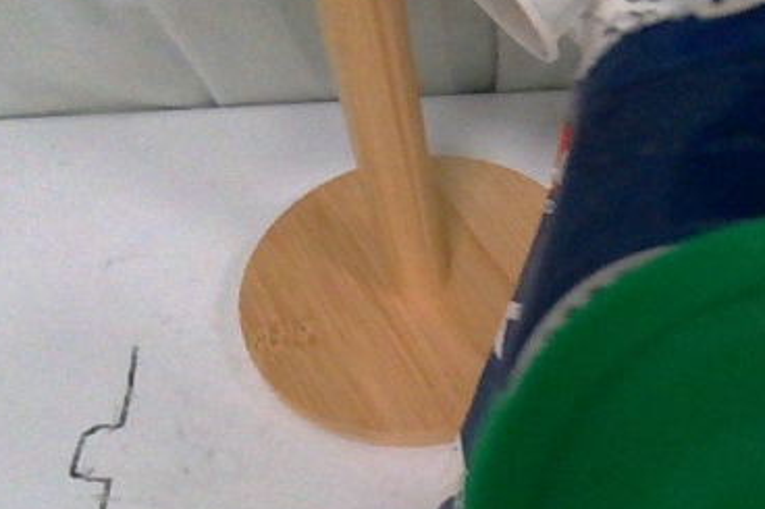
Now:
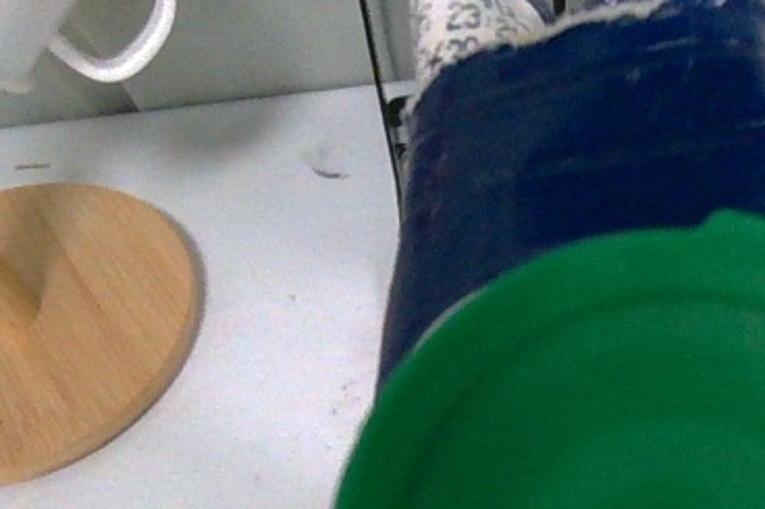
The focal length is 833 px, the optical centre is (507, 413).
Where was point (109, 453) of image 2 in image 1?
hidden
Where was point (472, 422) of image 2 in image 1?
moved
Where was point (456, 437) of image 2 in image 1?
moved
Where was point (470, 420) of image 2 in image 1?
moved
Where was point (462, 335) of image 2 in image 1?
moved
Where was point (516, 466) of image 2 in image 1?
moved
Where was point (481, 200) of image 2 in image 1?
on the gripper
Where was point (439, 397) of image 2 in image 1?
moved
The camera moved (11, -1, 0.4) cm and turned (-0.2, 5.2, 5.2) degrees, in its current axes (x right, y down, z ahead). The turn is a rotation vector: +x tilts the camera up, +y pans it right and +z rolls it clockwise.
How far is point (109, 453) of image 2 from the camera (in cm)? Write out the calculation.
Same point in image 1: hidden, so can't triangulate
Estimated depth ~ 26.9 cm
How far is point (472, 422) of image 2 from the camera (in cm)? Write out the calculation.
Same point in image 1: it moved, so can't triangulate
Estimated depth ~ 5.4 cm
